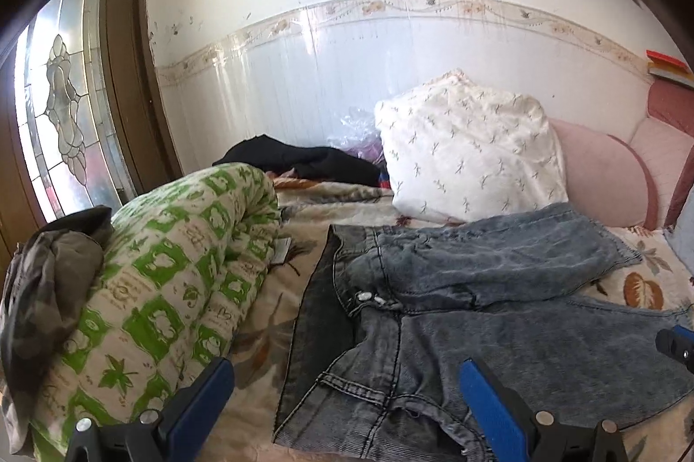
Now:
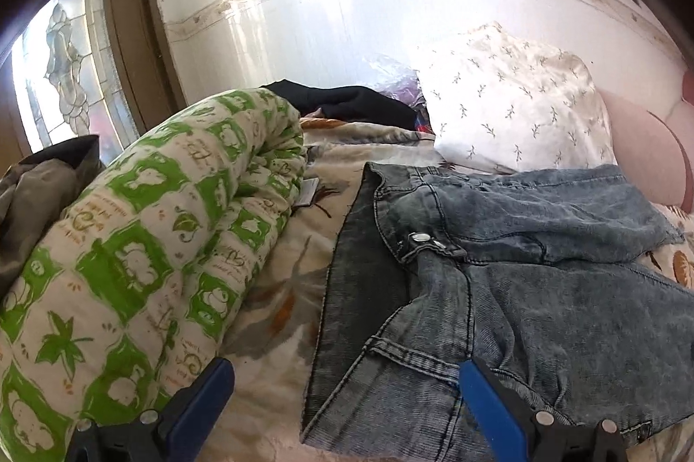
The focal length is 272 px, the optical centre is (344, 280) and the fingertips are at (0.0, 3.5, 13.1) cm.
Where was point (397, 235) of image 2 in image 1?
[347, 293]
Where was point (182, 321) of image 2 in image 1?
[188, 361]
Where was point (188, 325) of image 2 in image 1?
[193, 364]
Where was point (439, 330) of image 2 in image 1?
[370, 367]
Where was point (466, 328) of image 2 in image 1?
[393, 365]
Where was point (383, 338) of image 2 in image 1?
[329, 373]
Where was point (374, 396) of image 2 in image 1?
[322, 413]
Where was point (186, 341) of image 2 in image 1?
[191, 375]
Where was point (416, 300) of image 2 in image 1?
[358, 345]
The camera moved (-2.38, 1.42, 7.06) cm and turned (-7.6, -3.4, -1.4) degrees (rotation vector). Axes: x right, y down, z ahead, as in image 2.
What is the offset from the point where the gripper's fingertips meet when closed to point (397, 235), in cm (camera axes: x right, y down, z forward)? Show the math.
Same point in image 1: (347, 293)
Lens distortion: small
With the camera's turn undone = (347, 293) rotated by (7.6, 3.4, 1.4) degrees = (363, 257)
Shift in x = 363 − 397 = -34 px
Pixels from centre = 363 − 344 = 19 px
Depth = (focal length × move right − pixels from centre × move ahead) / shift = (272 × (-2.38) − 19 × 7.06) / (-34) = (-647.36 − 134.14) / (-34) = -781.5 / (-34) = 23.0 cm
Right of the camera = (x − centre x) × depth / focal length = (397 − 344) × 23.0 / 272 = 4.5 cm
Down from the camera = (y − centre y) × depth / focal length = (235 − 280) × 23.0 / 272 = -3.8 cm
Offset = (right, down, depth) − fingertips = (4.5, -3.8, 23.0) − (0.0, 3.5, 13.1) = (4.5, -7.3, 9.9) cm
Between the fingers? no
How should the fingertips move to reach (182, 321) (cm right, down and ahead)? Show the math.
Same point in image 1: (188, 361)
Lens distortion: too large to triangulate
Estimated depth ≈ 15.0 cm
Right of the camera ≈ -10.3 cm
Down from the camera ≈ 2.6 cm
Offset = (right, down, depth) − fingertips = (-10.3, 2.6, 15.0) − (0.0, 3.5, 13.1) = (-10.3, -0.9, 1.9) cm
Between the fingers? no
